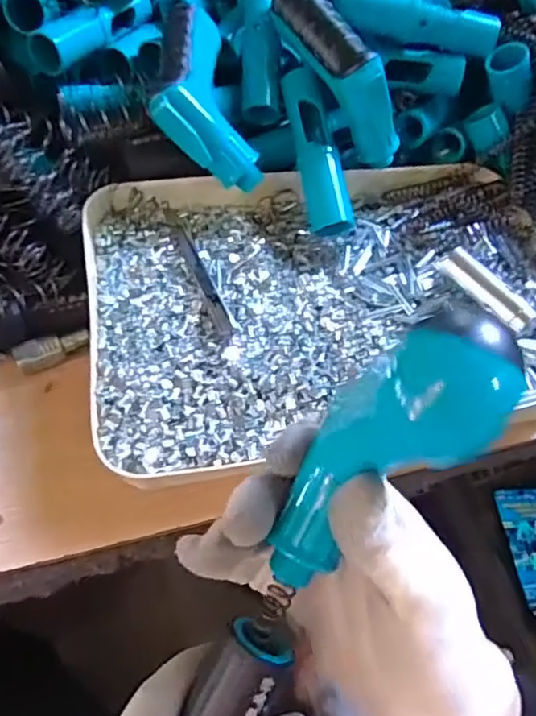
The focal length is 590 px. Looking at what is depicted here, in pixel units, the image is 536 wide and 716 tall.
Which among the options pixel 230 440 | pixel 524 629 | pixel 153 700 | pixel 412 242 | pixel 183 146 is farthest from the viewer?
pixel 524 629

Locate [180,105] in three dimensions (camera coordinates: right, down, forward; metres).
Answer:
(-0.057, -0.165, 0.391)

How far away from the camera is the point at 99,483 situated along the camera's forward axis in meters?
0.381

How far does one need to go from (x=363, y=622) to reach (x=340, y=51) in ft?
1.184

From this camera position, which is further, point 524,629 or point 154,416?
point 524,629

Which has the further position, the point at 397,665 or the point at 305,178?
the point at 305,178

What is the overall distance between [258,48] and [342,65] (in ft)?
0.265

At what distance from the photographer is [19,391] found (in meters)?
0.415

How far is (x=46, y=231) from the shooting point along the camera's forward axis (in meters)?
0.422

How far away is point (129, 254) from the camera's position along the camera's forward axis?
1.384 ft

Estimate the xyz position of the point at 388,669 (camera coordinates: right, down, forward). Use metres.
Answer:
(0.047, 0.121, 0.225)

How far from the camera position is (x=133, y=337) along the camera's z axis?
37.4cm

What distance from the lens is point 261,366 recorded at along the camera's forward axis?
36.4 cm

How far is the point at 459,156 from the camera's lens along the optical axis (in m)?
0.484

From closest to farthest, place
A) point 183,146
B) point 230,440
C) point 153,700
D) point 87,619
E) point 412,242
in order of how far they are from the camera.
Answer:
point 153,700, point 230,440, point 183,146, point 412,242, point 87,619

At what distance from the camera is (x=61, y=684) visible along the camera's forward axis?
72.6cm

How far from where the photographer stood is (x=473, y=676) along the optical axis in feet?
0.737

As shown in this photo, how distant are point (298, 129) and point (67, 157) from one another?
16.8cm

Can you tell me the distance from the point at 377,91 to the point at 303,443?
27.6cm

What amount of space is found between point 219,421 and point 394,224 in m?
0.221

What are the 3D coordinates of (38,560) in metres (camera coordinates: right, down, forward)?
(-0.135, 0.119, 0.345)

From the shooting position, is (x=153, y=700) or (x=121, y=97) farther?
(x=121, y=97)

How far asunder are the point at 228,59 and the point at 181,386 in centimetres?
27.7
